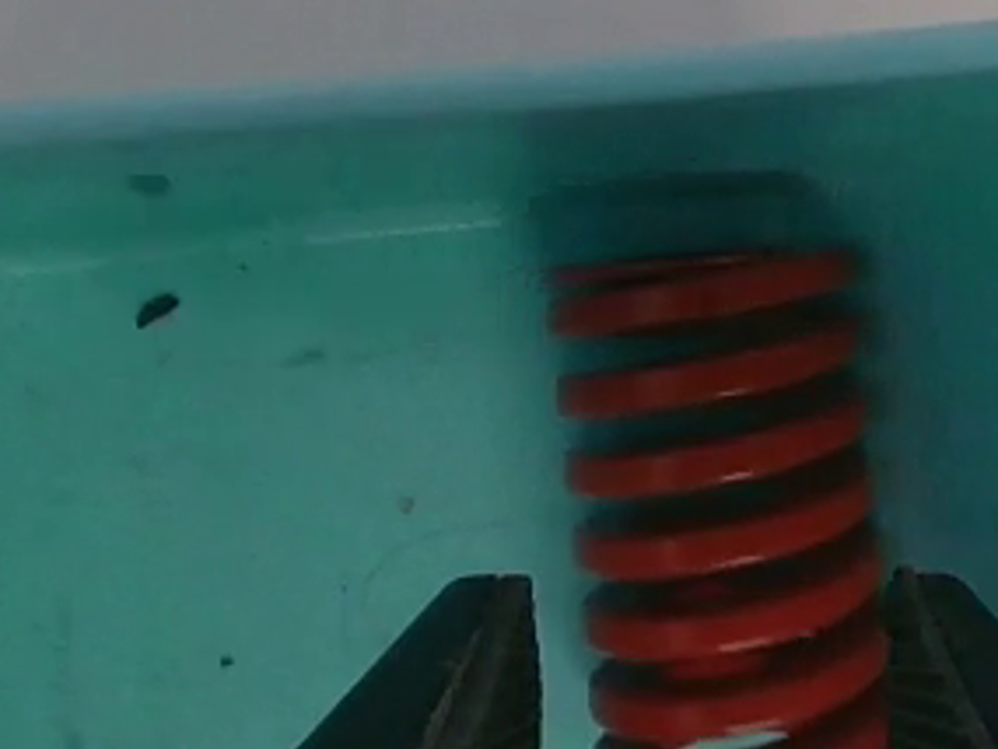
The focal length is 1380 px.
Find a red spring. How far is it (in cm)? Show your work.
Position in the image: (733, 544)
Endpoints: (579, 553), (868, 526)
Size in the image = sqrt((868 - 579)^2 + (553 - 526)^2) = 290 px
Physical size ≈ 2.8 cm
Distance from the camera = focal length * physical size / size in the image = 1380 * 2.8 / 290 = 13.3 cm
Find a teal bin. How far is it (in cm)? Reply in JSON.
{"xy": [33, 449], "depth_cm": 13.3}
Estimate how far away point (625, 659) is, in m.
0.128
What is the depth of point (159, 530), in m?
0.136
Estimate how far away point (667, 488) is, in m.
0.126
